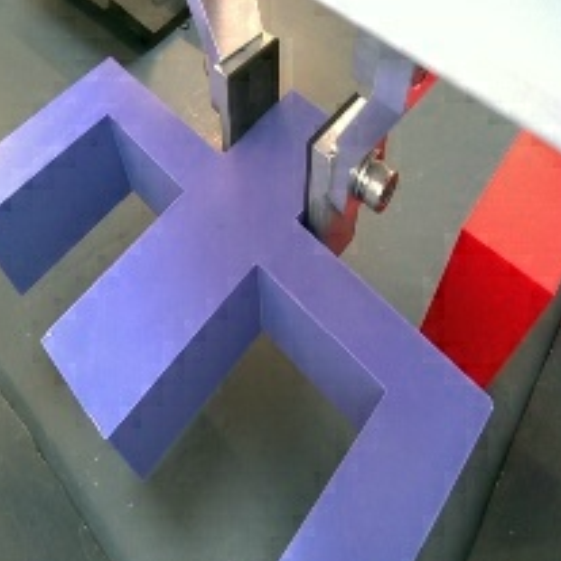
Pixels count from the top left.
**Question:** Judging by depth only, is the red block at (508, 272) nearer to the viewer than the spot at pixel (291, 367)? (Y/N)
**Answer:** Y

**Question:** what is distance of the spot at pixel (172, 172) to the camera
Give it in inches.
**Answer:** Maybe 5.2 inches.

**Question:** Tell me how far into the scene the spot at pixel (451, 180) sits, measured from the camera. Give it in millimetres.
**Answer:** Looks like 237 millimetres.

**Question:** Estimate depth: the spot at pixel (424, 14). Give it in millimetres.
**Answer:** The depth is 64 millimetres.

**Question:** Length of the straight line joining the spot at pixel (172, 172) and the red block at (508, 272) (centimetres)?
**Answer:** About 10.7 centimetres.

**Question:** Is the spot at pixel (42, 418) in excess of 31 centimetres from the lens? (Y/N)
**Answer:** N

